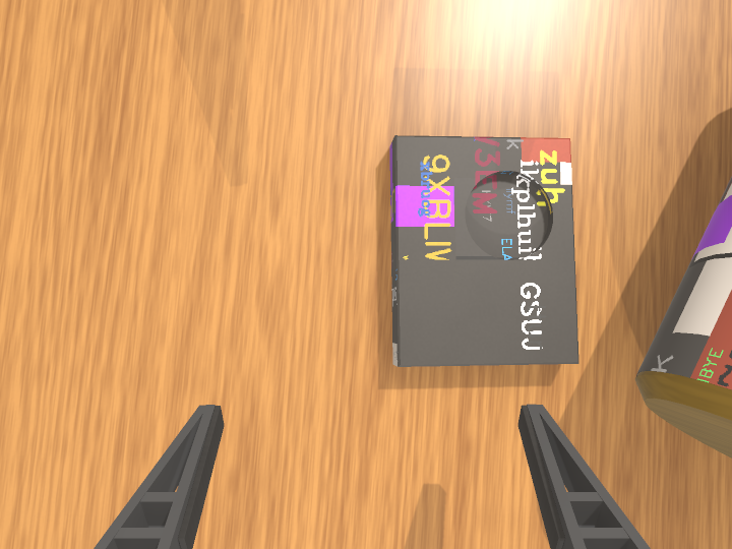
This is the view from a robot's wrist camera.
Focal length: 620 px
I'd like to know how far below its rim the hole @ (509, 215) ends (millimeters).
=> 4
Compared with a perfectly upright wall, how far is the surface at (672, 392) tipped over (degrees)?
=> 3
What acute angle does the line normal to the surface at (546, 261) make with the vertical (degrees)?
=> 0
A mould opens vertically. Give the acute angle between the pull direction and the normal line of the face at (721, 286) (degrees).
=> 80
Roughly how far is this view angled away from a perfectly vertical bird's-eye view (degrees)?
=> 7
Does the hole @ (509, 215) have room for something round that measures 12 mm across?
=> Yep
